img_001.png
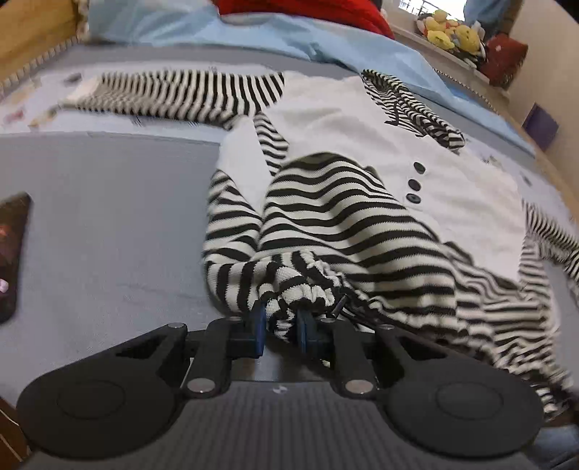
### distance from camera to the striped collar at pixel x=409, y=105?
47 cm

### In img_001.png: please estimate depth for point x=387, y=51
66 cm

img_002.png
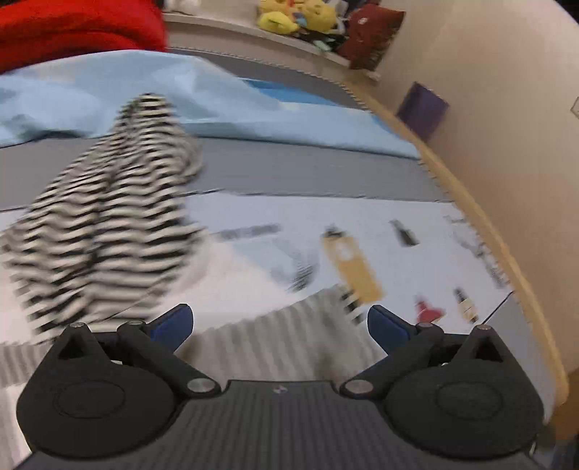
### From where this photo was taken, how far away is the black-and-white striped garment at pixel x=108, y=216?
25 cm

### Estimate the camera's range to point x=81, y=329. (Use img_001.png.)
18 cm

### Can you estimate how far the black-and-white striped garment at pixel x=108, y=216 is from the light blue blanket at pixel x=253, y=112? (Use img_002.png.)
35 cm

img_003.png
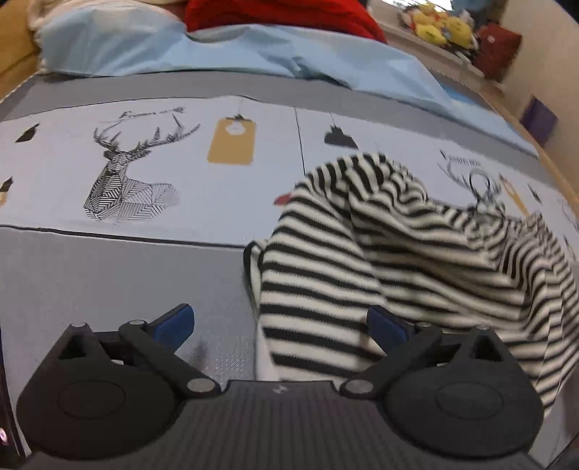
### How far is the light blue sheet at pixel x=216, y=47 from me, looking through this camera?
53 cm

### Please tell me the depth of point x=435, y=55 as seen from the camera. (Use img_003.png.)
91 cm

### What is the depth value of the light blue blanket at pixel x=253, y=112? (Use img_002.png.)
49 cm

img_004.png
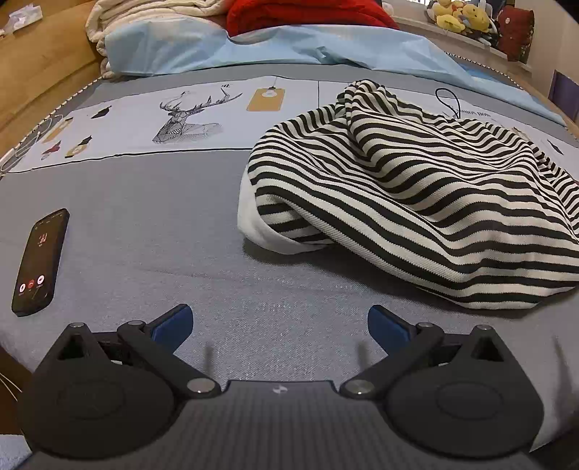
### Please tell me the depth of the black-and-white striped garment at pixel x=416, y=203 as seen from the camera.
21 cm

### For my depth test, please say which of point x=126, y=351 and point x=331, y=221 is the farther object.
point x=331, y=221

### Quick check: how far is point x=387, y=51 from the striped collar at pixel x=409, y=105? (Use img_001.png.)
38 cm

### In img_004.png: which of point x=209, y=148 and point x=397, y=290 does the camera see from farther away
point x=209, y=148

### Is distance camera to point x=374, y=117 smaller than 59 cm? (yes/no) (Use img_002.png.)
no

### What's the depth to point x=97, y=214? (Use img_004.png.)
29 cm

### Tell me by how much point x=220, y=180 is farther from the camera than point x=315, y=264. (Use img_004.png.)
8 cm

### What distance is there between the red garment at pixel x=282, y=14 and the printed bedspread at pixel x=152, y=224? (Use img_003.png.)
61 cm

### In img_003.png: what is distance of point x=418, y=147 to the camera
44 cm

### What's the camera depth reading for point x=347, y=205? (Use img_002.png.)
45 cm

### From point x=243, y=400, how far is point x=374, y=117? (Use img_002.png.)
100 cm

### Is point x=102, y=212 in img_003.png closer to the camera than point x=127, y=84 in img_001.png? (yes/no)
yes

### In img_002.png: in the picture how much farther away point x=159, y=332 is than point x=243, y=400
5 cm

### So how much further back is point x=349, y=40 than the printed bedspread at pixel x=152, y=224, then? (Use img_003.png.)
27 cm

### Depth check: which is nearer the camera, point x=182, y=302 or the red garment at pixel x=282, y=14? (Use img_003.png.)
point x=182, y=302

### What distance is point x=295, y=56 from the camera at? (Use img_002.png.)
92 cm

